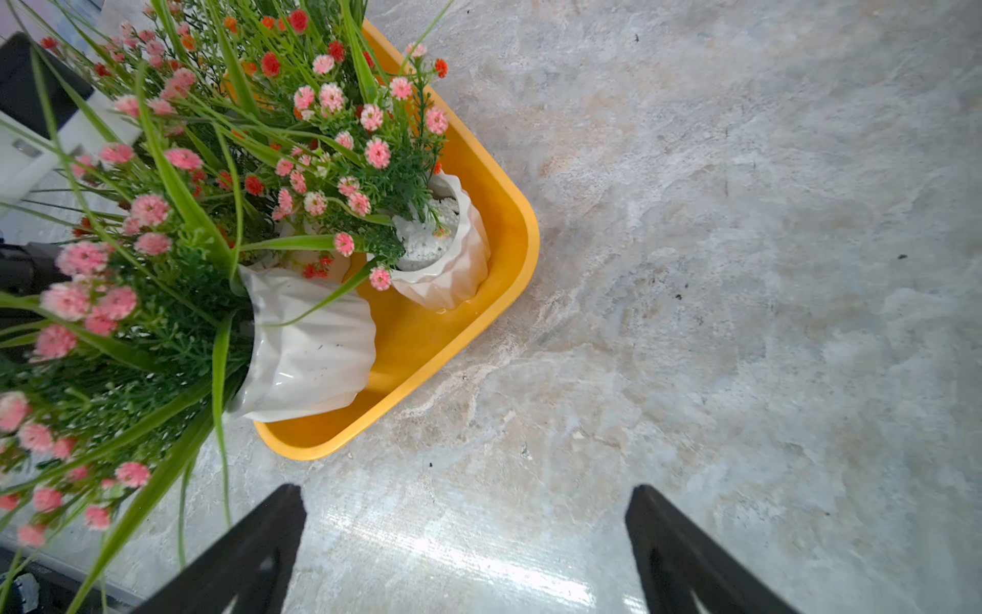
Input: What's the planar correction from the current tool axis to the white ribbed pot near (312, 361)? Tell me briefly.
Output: Move 10.4cm left and 4.1cm down.
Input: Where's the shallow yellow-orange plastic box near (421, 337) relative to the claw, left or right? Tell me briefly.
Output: Left!
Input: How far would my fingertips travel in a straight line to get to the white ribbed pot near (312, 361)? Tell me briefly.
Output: Close to 16.5cm.
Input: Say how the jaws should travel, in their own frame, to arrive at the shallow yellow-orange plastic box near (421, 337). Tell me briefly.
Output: Go 5.0cm left, 8.6cm down and 22.3cm forward.
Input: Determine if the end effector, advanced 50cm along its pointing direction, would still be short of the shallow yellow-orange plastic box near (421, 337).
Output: No.
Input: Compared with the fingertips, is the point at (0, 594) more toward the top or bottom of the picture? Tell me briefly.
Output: The point at (0, 594) is closer to the bottom edge than the fingertips.
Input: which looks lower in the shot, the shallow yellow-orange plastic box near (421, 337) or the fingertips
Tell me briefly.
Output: In the shot, the fingertips appear lower than the shallow yellow-orange plastic box near (421, 337).
